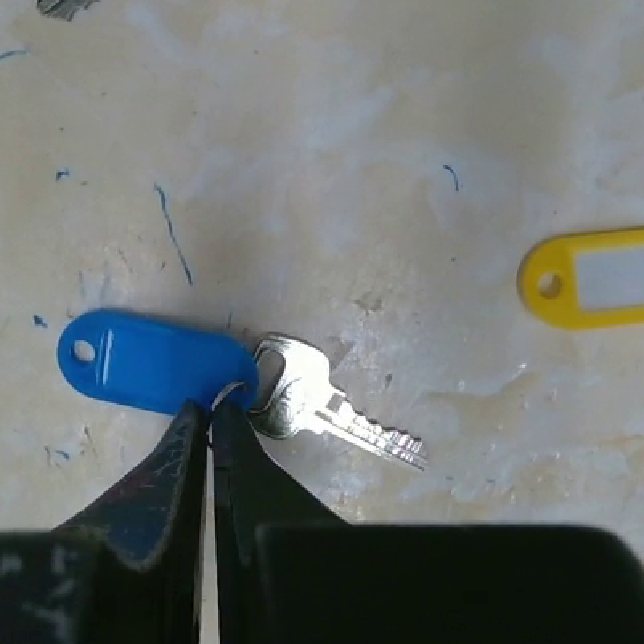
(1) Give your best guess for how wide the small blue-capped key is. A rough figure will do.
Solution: 0.02 m
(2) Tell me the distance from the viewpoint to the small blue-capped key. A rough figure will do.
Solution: 0.15 m
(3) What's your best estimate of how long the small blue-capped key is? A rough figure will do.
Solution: 0.05 m
